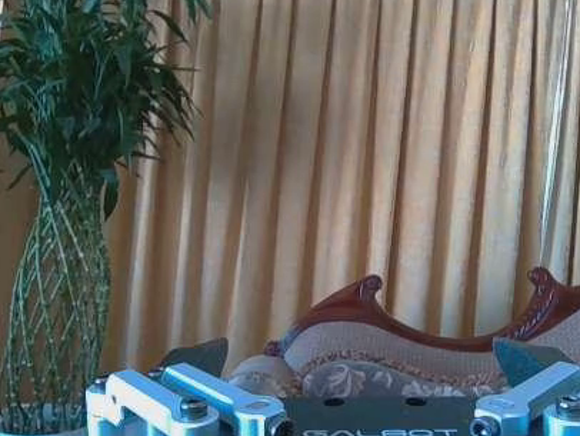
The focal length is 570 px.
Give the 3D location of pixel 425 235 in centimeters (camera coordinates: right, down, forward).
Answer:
(58.1, 7.3, 238.2)

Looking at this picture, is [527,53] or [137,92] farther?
[527,53]

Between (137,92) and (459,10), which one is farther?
(459,10)

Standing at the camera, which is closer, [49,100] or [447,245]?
[49,100]

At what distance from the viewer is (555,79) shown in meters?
2.315

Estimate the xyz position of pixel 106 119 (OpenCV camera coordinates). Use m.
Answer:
(-0.582, -0.315, 1.843)

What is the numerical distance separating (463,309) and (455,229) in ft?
1.140

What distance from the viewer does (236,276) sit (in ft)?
8.356

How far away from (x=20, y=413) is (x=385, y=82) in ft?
6.102

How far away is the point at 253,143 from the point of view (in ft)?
8.277

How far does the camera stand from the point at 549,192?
2310 mm

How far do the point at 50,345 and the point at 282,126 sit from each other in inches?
50.02

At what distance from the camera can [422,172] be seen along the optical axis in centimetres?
239.3

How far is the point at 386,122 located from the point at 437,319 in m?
0.884

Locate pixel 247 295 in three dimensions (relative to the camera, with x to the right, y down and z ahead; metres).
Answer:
(-0.184, 0.345, 2.539)

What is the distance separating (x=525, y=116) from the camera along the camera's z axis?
91.46 inches

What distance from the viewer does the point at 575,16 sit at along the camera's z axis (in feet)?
7.588

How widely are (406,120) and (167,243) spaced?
1191mm

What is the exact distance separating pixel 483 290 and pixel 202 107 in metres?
1.474

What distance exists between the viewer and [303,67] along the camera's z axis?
8.176 ft

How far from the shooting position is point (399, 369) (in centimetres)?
166.2
